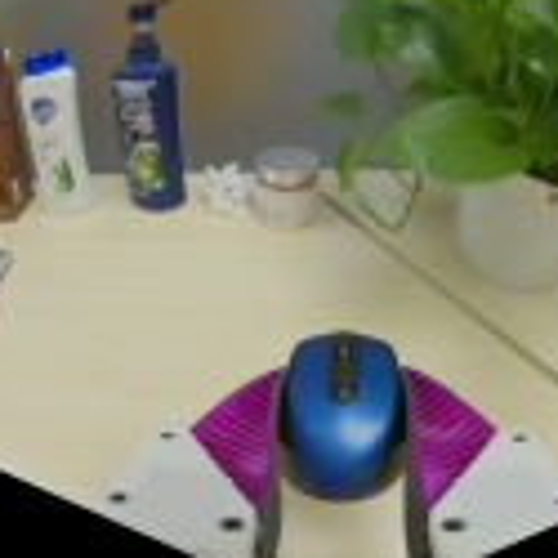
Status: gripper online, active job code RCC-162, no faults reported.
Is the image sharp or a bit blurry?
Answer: A bit blurry
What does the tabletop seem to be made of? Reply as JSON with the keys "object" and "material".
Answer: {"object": "tabletop", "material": "wood or wood-effect laminate"}
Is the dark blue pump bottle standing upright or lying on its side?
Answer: Standing upright
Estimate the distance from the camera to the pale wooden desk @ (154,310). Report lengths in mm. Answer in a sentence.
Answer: Seen from the camera, the pale wooden desk @ (154,310) lies at a depth of 337 millimetres.
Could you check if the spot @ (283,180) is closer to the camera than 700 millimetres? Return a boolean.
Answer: True
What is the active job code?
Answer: RCC-162
